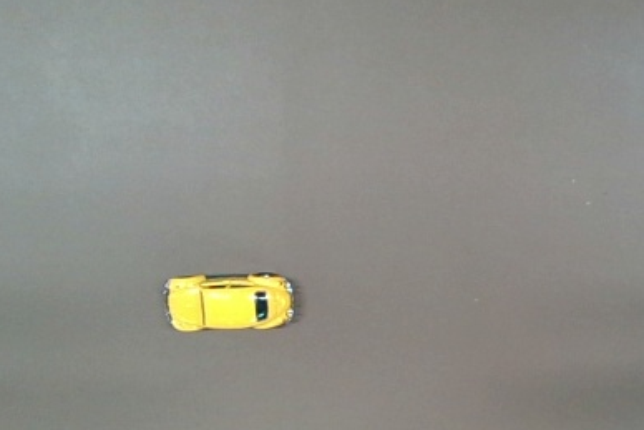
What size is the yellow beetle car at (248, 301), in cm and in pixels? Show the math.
Physical span: about 10.7 cm
Edge pixels: (166, 303), (293, 300)
Span in the image = sqrt((293 - 166)^2 + (303 - 300)^2) = 127 px
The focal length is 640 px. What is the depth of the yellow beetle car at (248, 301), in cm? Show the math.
Distance from the camera = focal length * physical span / span in the image = 640 * 10.7 / 127 = 53.9 cm
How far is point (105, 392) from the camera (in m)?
0.580
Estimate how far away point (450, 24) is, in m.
0.527
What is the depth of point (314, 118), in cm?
54.0
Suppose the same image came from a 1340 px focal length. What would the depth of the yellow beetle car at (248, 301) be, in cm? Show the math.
Distance from the camera = focal length * physical span / span in the image = 1340 * 10.7 / 127 = 112.9 cm
